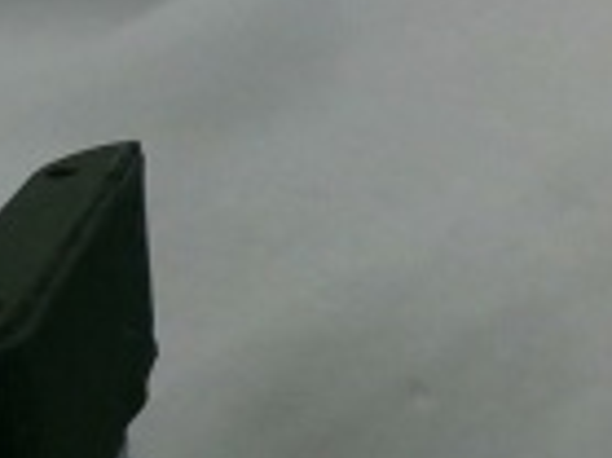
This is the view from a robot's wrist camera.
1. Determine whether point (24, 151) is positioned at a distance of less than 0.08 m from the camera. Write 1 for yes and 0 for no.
0
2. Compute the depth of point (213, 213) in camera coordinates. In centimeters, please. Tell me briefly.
Seen from the camera, point (213, 213) lies at a depth of 14.3 cm.
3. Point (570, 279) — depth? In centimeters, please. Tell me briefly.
Point (570, 279) sits 13.5 cm from the camera.
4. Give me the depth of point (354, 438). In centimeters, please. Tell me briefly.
Point (354, 438) is at a depth of 12.9 cm.
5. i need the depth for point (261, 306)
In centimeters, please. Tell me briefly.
The camera sees point (261, 306) at a depth of 13.7 cm.
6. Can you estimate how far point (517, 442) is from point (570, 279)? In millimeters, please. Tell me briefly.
In the real scene, point (570, 279) and point (517, 442) are separated by 24 mm, point to point.
